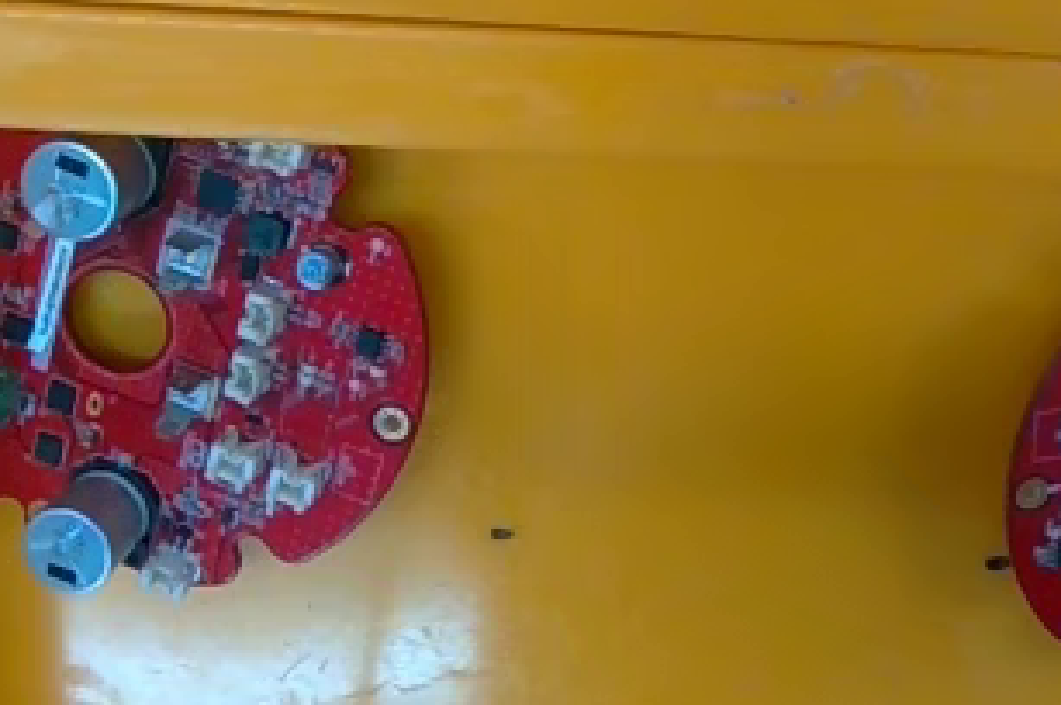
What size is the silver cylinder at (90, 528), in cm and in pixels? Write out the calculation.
True size ≈ 2.1 cm
Opposite edges: (40, 579), (133, 486)
Size in the image = √((133 - 40)² + (579 - 486)²) = 132 px
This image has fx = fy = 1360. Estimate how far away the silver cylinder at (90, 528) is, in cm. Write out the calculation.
Distance from the camera = focal length × true size / size in the image = 1360 × 2.1 / 132 = 21.6 cm
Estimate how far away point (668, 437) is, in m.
0.248
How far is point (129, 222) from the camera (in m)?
0.219
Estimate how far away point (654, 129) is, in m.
0.162
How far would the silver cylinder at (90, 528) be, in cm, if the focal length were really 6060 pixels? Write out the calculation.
Distance from the camera = focal length × true size / size in the image = 6060 × 2.1 / 132 = 96.4 cm
